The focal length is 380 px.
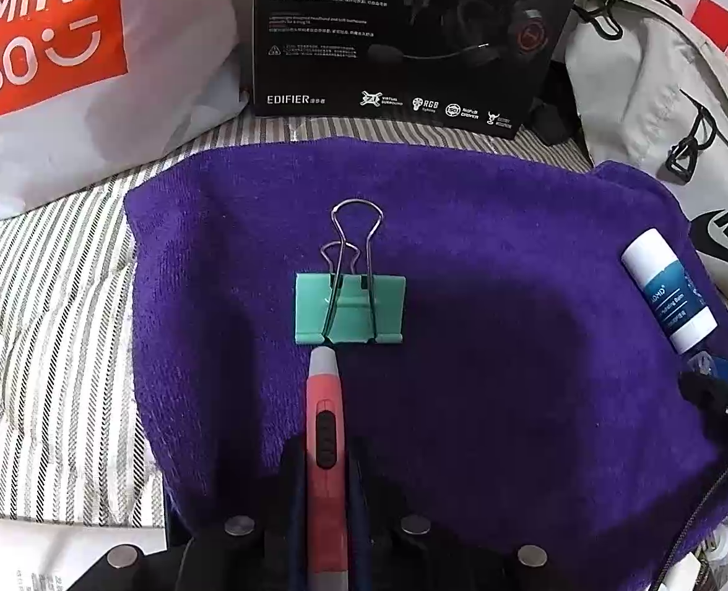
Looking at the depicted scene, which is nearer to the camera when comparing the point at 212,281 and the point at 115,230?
the point at 212,281

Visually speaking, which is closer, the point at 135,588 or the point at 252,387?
the point at 135,588

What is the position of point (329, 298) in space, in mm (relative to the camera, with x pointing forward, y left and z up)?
(139, 13, -1)

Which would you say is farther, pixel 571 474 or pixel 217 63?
pixel 217 63

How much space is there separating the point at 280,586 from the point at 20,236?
0.240m

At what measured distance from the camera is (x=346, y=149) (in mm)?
170

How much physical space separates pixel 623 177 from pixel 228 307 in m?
0.283

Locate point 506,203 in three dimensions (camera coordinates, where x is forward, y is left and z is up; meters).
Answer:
(0.200, -0.080, 0.053)

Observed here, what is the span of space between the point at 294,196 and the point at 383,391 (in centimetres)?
9.4

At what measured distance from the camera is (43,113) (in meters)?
0.118

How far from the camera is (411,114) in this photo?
0.262 meters

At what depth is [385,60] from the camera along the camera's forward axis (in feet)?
0.728

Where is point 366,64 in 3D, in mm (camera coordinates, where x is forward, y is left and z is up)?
(223, -6, 157)

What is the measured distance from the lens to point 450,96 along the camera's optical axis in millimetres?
251

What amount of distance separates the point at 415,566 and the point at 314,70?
26.3 cm

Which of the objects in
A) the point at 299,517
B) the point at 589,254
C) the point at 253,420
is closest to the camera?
the point at 299,517

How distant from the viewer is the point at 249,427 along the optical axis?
0.120m

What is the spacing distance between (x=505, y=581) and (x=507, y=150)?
0.965ft

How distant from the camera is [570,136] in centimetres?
31.2

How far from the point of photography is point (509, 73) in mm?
235

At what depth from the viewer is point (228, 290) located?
141mm

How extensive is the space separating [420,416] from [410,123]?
0.722ft

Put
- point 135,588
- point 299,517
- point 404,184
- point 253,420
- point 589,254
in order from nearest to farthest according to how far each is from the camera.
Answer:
point 135,588 < point 299,517 < point 253,420 < point 404,184 < point 589,254
